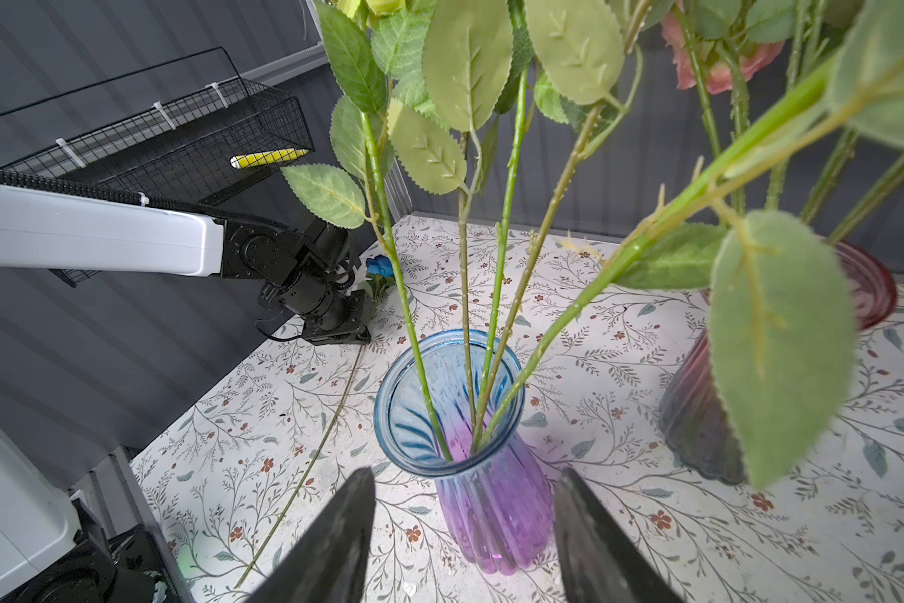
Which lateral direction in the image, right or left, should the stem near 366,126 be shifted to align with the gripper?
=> right
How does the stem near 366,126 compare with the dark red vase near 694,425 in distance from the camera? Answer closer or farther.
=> closer
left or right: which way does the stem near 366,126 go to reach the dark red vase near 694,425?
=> right
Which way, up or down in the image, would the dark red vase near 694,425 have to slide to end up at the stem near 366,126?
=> up
